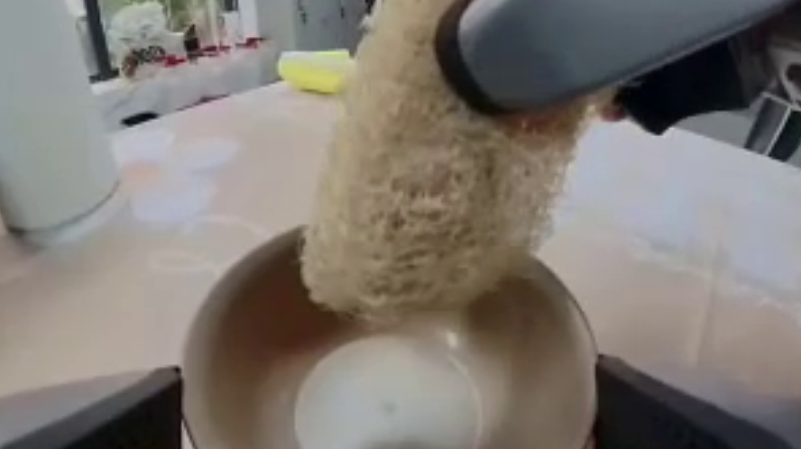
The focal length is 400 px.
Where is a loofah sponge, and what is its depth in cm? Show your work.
Position in the image: (437, 198)
Opposite edges: (350, 82), (566, 167)
Size in pixels = √((566 − 350)² + (167 − 82)²) = 232 px
Physical size ≈ 4.9 cm
Distance = focal length × physical size / size in pixels = 400 × 4.9 / 232 = 8.4 cm
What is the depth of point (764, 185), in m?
0.272
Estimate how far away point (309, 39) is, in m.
2.340
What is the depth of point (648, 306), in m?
0.171
